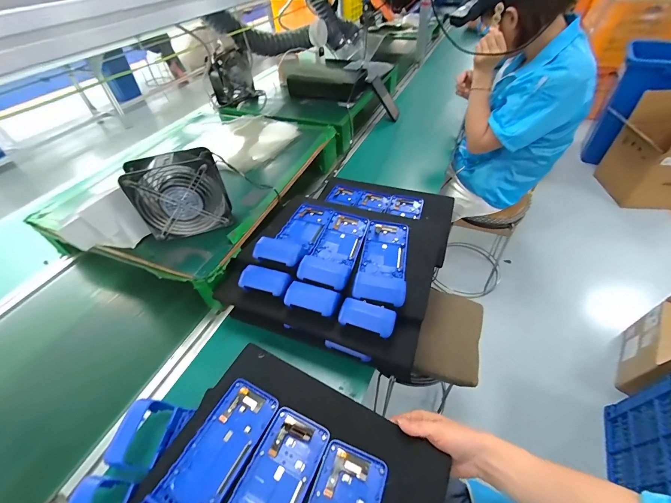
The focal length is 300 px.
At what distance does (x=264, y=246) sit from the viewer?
51.0cm

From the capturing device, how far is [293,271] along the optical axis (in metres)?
0.49

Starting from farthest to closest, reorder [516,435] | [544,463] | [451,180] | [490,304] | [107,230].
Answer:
[490,304] > [516,435] > [451,180] > [107,230] > [544,463]

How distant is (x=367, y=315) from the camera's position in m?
0.43

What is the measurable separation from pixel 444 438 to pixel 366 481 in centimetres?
11.9

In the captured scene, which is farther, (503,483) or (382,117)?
(382,117)

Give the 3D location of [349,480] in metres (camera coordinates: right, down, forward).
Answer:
(0.018, 0.288, 0.372)

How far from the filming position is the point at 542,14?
77.4 cm

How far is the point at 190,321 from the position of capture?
653mm

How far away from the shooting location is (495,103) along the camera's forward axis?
3.010 ft

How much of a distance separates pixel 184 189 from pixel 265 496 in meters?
0.48

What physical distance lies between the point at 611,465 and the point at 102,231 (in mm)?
1575

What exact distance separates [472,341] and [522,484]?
40.7cm

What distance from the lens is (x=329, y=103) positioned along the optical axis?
104.8 centimetres

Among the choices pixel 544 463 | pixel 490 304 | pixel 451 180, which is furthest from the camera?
pixel 490 304

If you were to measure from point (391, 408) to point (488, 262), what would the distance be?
99.1cm

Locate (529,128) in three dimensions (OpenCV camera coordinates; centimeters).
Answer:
(57.1, -36.2, 87.2)

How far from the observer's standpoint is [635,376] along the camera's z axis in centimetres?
103.4

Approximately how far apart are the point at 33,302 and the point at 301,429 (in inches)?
28.42

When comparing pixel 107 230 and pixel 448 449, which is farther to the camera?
pixel 107 230

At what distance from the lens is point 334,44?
1420 mm

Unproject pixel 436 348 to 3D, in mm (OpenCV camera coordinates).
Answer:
(249, 238, 726)
